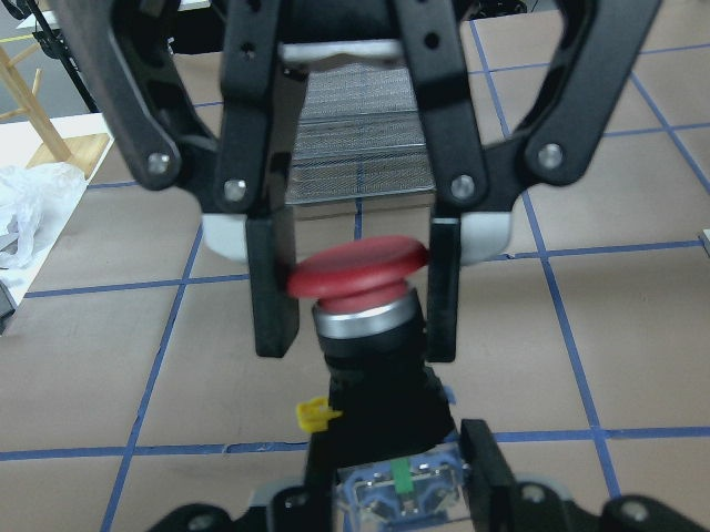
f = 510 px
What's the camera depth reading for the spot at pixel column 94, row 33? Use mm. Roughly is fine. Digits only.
112

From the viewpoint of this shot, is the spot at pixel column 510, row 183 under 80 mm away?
No.

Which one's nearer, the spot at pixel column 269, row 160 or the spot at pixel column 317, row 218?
spot at pixel column 269, row 160

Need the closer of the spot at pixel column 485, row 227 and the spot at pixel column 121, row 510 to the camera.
spot at pixel column 485, row 227

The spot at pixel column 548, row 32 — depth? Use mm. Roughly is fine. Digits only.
1035

